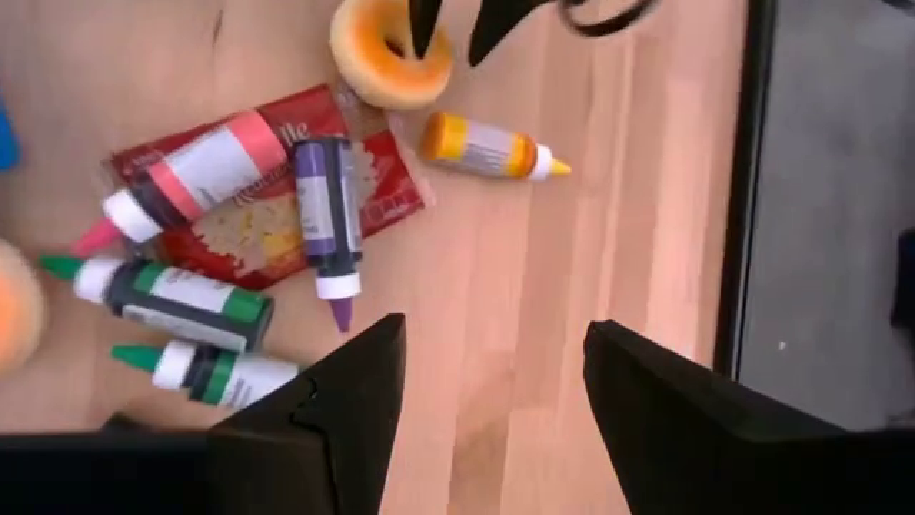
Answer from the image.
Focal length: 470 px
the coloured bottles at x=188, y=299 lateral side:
left
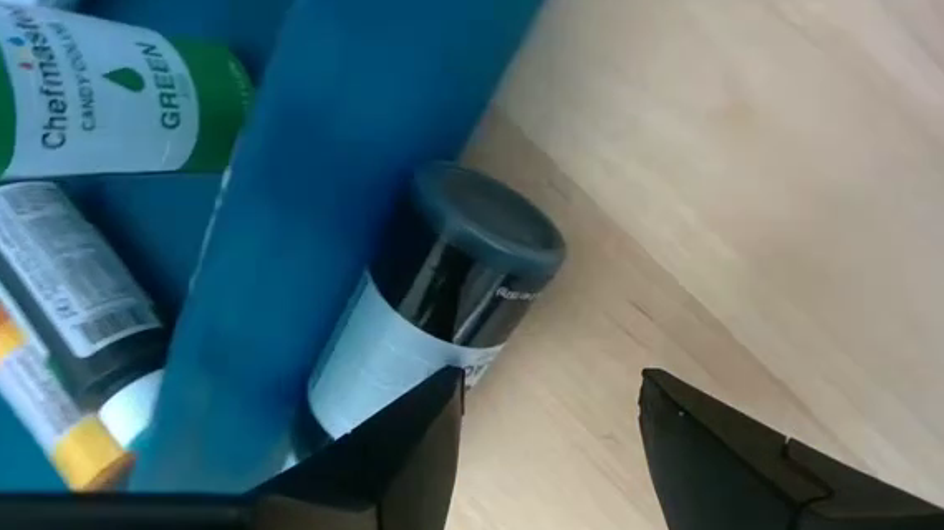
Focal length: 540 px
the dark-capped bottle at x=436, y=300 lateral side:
left
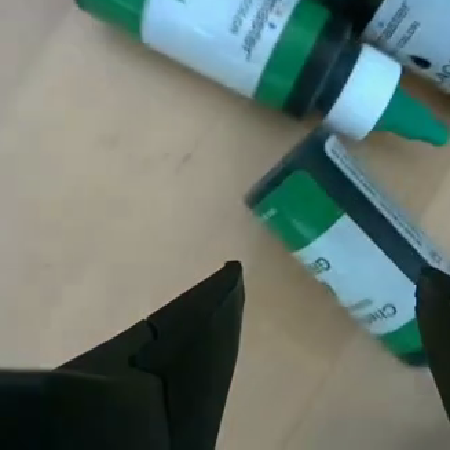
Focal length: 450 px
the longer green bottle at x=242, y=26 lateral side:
left
